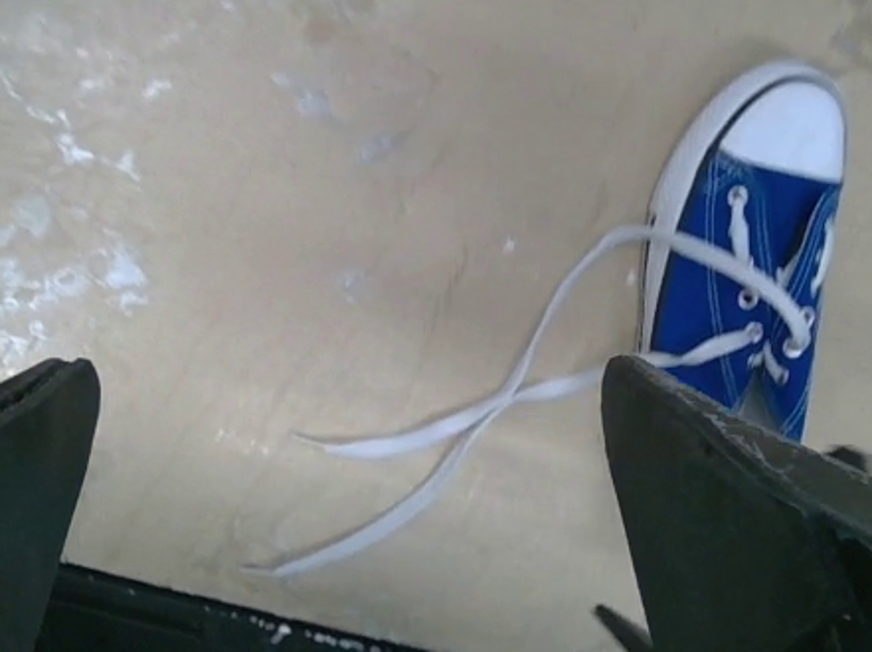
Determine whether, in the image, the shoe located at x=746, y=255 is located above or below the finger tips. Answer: above
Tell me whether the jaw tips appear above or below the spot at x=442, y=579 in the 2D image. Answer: above
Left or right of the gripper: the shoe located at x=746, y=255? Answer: right
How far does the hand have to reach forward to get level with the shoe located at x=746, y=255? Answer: roughly 0.192 m
